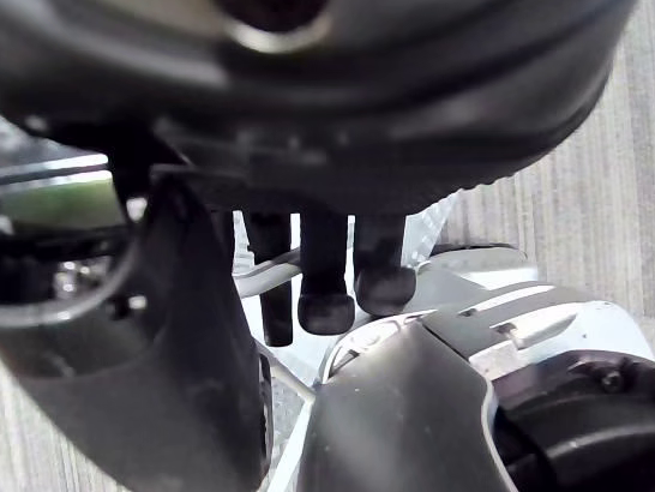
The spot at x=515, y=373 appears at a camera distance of 0.16m.
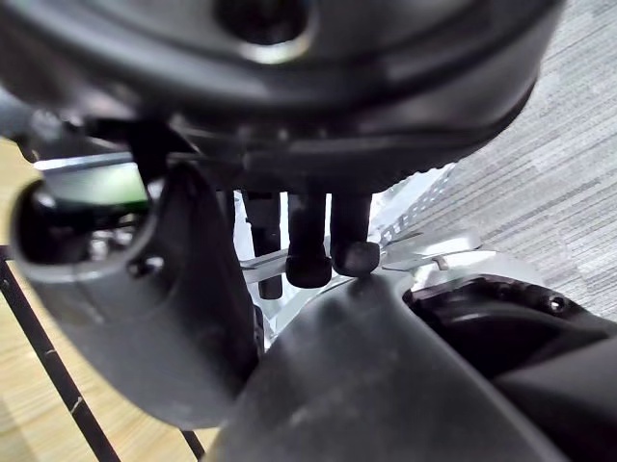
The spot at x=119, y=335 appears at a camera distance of 0.06m.
